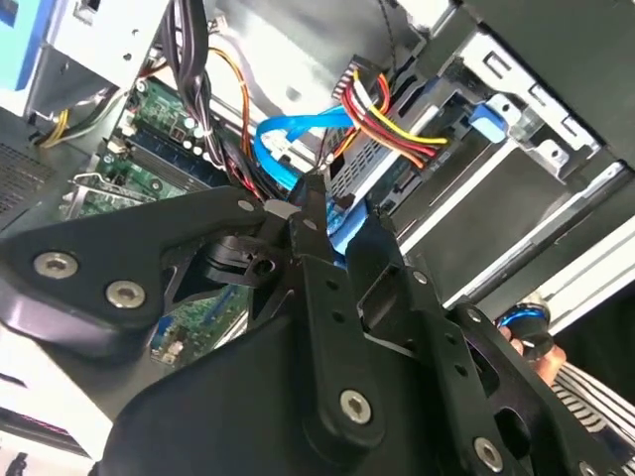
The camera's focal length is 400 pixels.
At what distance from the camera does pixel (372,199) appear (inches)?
About 8 inches.
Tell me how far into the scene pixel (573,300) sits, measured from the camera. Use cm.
About 46 centimetres.
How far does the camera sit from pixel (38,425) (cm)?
About 30 centimetres.
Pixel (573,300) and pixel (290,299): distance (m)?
About 0.48 metres.
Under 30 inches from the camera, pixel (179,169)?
Yes.
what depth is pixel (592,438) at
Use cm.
About 9 centimetres.
